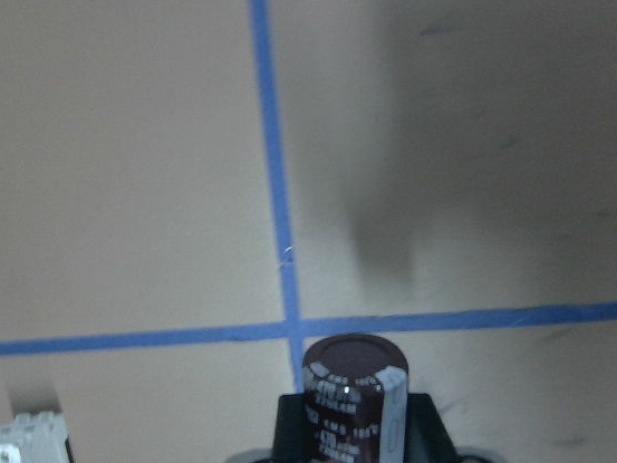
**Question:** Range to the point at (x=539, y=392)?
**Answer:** It's roughly 0.271m from the lens.

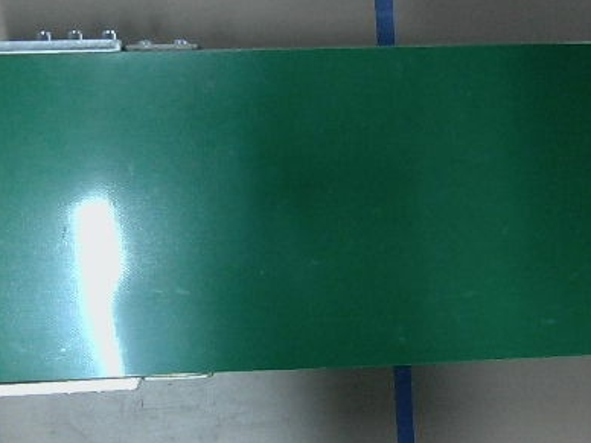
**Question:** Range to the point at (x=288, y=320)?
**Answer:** It's roughly 0.338m from the lens.

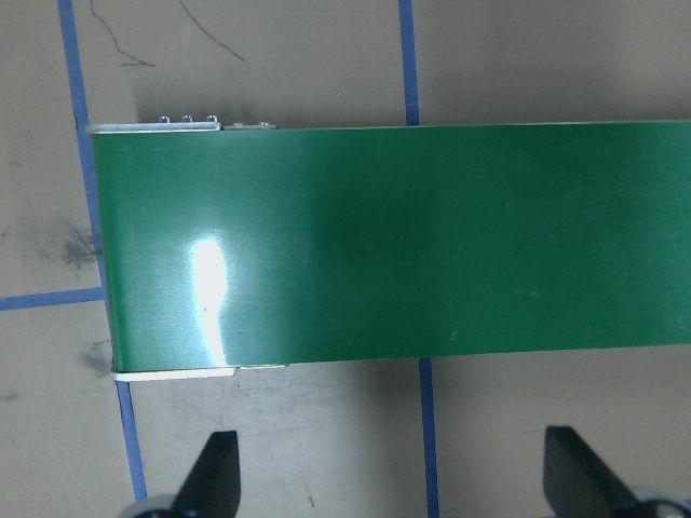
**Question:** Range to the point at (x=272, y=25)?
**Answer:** It's roughly 0.365m from the lens.

